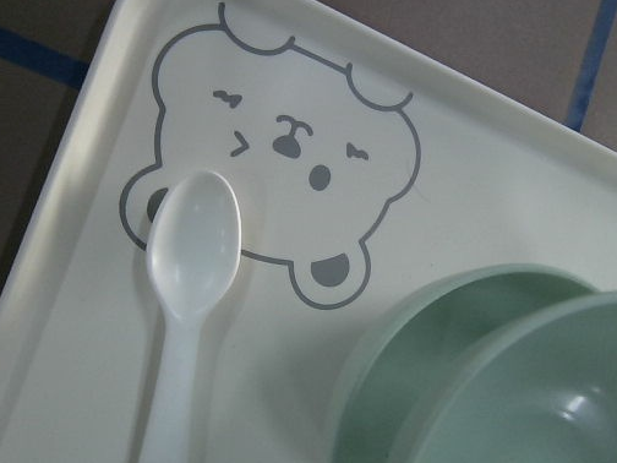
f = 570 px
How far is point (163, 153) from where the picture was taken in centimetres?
21
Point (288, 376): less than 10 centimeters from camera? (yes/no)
No.
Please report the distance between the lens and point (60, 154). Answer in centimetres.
20
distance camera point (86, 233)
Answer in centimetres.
21
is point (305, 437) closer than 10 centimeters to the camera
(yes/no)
No.
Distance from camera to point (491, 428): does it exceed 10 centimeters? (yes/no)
Yes.
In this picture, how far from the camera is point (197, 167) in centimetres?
22
